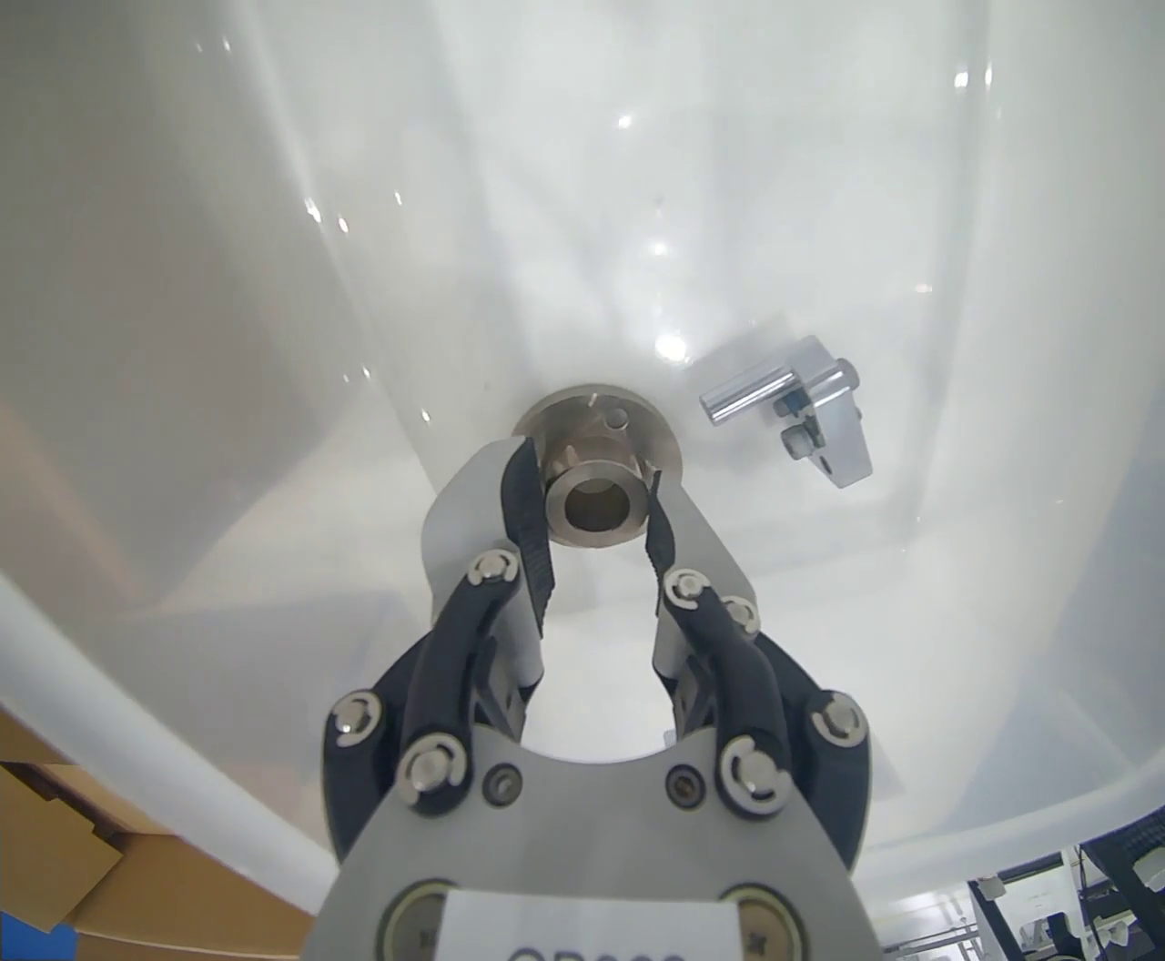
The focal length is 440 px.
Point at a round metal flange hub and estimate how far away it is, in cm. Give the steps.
Location: (601, 441)
Endpoints: (578, 387), (631, 538)
Size in pixels = √((631 - 578)² + (538 - 387)²) = 160 px
Actual size ≈ 4.9 cm
Distance from the camera = focal length · actual size / size in pixels = 440 · 4.9 / 160 = 13.5 cm
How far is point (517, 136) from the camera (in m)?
0.100
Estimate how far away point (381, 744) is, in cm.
6.9
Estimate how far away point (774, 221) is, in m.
0.111
